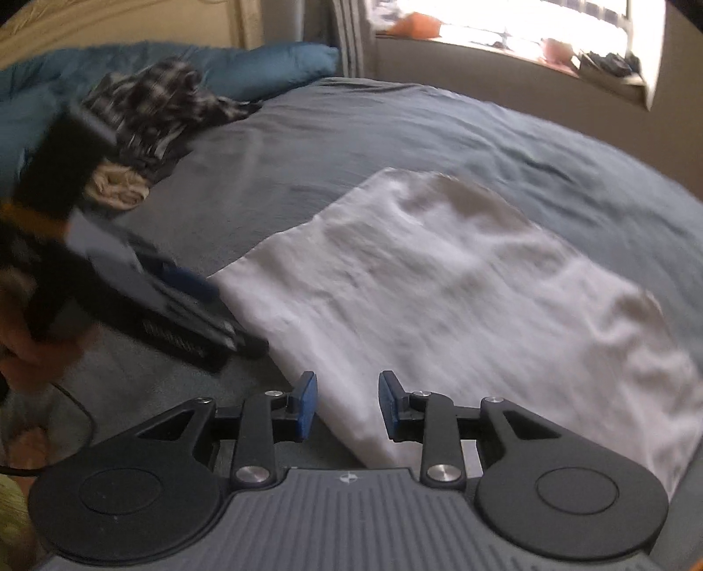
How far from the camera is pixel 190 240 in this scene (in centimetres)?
34.7

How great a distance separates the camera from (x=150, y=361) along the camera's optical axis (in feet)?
0.793

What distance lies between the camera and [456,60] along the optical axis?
3.945 ft

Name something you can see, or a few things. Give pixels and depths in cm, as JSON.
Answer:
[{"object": "slate-grey blanket", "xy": [440, 132], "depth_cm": 54.1}, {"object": "teal-blue pillow", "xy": [273, 62], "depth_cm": 76.5}, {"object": "crumpled black-and-white checked cloth", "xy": [162, 106], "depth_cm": 46.1}]

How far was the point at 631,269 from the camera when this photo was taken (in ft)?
0.967

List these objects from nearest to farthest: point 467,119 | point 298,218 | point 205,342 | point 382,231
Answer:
point 205,342
point 382,231
point 298,218
point 467,119

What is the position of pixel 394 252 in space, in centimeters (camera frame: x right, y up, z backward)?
(3.9, 4.2, -28.9)

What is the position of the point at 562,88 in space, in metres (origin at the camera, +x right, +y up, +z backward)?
(0.950, 0.947, -1.001)

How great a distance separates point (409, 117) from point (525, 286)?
19.94 inches

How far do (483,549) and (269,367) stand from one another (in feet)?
0.712

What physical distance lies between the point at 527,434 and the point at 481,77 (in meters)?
1.658

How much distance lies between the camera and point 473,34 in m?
1.461

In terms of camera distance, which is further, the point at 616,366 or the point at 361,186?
the point at 361,186

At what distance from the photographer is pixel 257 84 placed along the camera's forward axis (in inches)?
28.30

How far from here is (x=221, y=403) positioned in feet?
0.712

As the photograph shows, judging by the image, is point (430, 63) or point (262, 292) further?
point (430, 63)

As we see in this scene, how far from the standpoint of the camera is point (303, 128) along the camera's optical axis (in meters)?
0.565

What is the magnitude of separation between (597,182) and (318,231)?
0.521 metres
